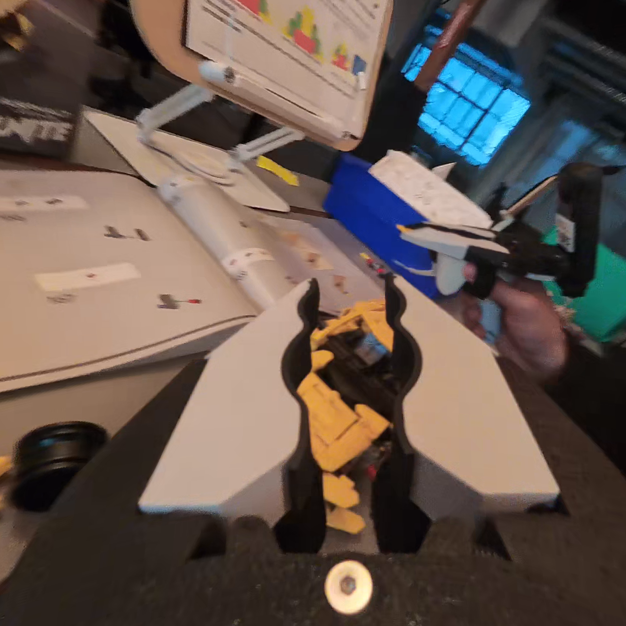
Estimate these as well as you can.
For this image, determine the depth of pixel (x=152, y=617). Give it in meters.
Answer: 0.049 meters
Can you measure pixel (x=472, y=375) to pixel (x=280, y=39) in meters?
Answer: 0.446 meters
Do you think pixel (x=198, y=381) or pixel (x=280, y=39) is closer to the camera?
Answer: pixel (x=198, y=381)
